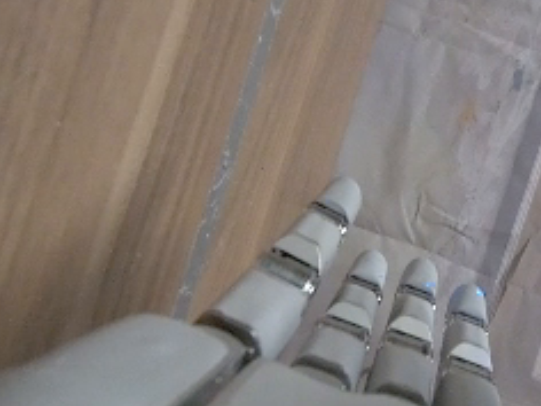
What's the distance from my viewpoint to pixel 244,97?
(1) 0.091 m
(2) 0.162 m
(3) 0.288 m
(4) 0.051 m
3
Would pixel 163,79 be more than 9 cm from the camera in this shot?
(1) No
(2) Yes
2
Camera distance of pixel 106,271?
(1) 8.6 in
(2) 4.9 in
1
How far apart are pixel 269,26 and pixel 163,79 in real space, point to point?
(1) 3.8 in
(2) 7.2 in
1
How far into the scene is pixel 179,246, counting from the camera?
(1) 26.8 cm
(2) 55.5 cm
1
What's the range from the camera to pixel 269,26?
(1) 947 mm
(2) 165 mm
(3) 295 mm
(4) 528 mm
3
